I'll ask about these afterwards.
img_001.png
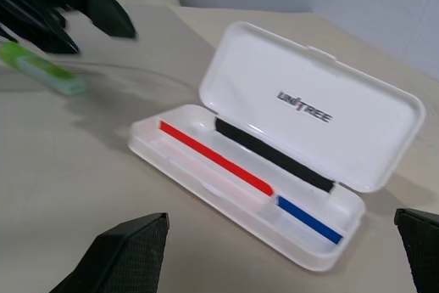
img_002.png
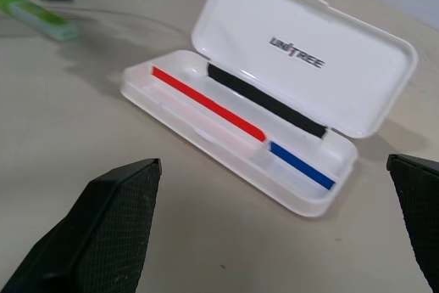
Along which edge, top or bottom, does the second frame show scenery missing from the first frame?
bottom

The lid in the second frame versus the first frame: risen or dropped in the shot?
risen

